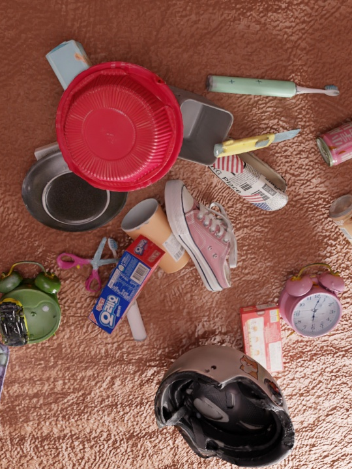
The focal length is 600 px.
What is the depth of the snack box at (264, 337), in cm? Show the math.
Edge pixels: (263, 304), (271, 372)
Actual size across the view ≈ 13.7 cm
Size in pixels = √((271 - 263)² + (372 - 304)²) = 68 px
Distance = focal length · actual size / size in pixels = 600 · 13.7 / 68 = 120.9 cm
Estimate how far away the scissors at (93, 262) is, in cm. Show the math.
Edge pixels: (117, 244), (85, 284)
Actual size across the view ≈ 9.5 cm
Size in pixels = √((117 - 85)² + (284 - 244)²) = 51 px
Distance = focal length · actual size / size in pixels = 600 · 9.5 / 51 = 111.8 cm
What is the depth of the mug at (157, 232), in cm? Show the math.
Edge pixels: (132, 207), (187, 263)
Actual size across the view ≈ 13.8 cm
Size in pixels = √((187 - 132)² + (263 - 207)²) = 78 px
Distance = focal length · actual size / size in pixels = 600 · 13.8 / 78 = 106.2 cm
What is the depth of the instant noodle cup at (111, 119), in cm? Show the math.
Edge pixels: (119, 61), (119, 192)
Actual size across the view ≈ 18.7 cm
Size in pixels = 192 - 61 = 131 px
Distance = focal length · actual size / size in pixels = 600 · 18.7 / 131 = 85.6 cm
